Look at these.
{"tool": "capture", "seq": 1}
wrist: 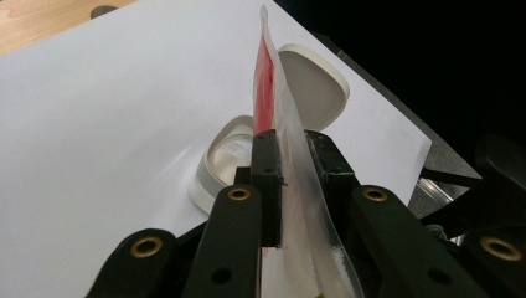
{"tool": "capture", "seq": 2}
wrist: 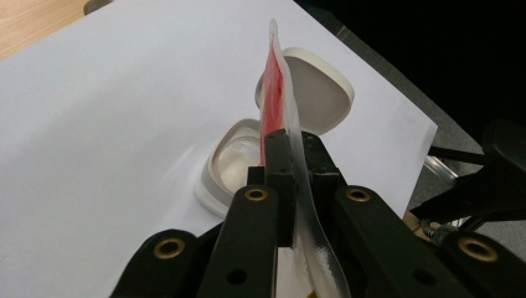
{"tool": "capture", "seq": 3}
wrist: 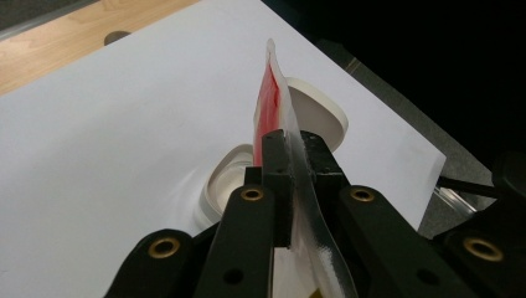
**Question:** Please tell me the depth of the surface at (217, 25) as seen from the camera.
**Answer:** 44.0 centimetres.

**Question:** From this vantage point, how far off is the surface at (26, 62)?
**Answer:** 34.6 centimetres.

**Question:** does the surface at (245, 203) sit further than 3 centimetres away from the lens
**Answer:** Yes.

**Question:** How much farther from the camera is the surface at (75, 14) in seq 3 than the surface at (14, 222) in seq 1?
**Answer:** 15.8 centimetres.

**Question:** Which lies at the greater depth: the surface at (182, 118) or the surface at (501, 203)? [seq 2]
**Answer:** The surface at (501, 203).

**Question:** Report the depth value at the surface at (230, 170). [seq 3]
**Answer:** 25.7 centimetres.

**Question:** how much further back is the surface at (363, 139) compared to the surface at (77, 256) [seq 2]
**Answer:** 15.9 centimetres.

